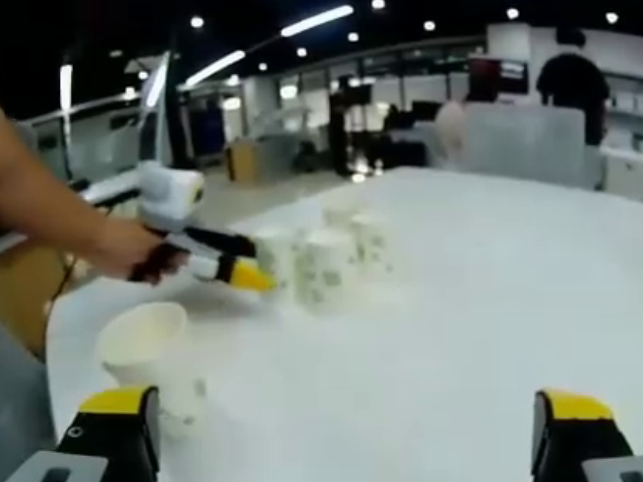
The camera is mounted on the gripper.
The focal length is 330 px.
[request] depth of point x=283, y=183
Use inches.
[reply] Approximately 211.0 in.
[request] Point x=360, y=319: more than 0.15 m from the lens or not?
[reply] Yep.
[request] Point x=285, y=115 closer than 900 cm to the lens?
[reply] Yep.
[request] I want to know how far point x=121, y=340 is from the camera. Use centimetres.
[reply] It's about 20.0 cm away.
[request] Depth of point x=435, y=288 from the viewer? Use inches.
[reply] About 14.9 in from the camera.
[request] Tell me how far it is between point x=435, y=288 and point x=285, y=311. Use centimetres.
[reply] Roughly 18.2 cm.
